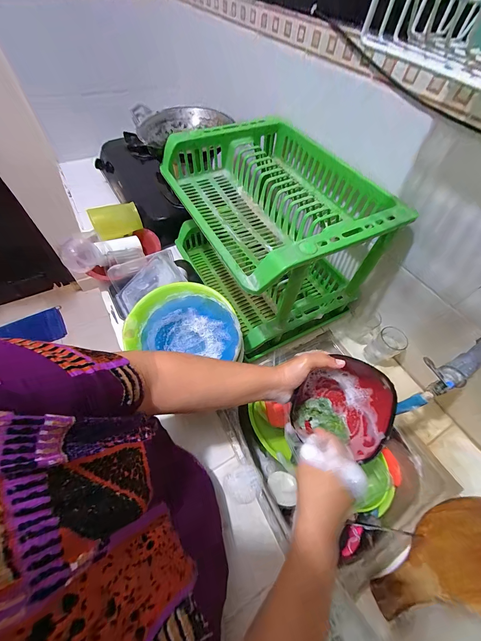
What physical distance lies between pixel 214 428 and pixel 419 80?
749 mm

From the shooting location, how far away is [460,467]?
540 millimetres

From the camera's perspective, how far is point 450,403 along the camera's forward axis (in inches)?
22.56

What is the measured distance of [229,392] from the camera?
0.360 meters

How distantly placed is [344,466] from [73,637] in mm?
271

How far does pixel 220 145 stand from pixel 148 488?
2.427 ft

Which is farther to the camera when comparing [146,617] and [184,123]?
[184,123]

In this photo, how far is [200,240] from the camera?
82.9 centimetres

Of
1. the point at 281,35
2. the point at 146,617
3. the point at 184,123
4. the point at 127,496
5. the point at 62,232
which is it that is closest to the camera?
the point at 146,617

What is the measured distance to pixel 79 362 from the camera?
0.246 metres

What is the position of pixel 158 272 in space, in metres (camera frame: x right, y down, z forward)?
(-0.211, -0.123, 0.631)

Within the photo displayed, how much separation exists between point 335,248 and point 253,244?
19.0 cm

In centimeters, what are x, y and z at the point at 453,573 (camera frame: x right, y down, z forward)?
(32.4, 38.4, 37.1)

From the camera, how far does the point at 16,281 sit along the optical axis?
1593 millimetres

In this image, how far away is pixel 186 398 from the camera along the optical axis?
341 mm

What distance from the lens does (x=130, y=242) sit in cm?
77.6

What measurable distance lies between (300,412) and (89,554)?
351 mm

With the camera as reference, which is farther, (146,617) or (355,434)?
(355,434)

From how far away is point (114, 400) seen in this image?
267mm

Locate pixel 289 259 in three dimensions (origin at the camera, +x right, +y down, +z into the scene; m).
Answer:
(0.075, -0.092, 0.368)

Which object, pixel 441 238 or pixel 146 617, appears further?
pixel 441 238

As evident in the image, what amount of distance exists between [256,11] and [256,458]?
1.182 metres

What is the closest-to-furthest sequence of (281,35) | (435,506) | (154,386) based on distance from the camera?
1. (154,386)
2. (435,506)
3. (281,35)
